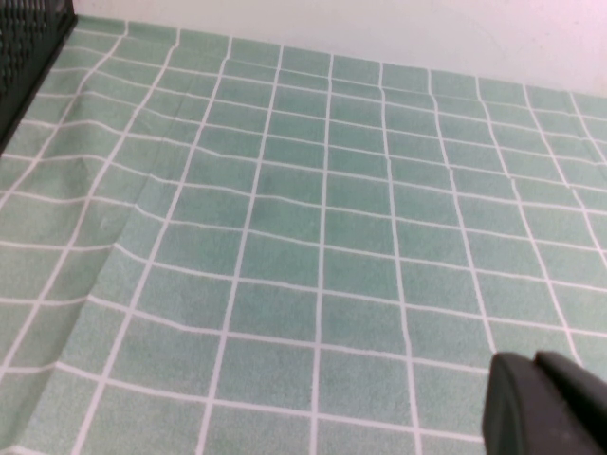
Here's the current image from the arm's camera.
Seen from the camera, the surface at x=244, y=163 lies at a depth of 391 millimetres.
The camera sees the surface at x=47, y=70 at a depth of 437 millimetres.
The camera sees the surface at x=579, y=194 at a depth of 433 millimetres.
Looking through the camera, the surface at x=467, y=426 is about 270 millimetres away.
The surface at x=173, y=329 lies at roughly 280 millimetres from the camera.
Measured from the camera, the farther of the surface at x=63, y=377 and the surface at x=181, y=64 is the surface at x=181, y=64.
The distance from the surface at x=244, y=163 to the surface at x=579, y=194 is 252 millimetres.
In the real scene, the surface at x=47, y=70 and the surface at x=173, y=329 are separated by 265 millimetres, point to point.
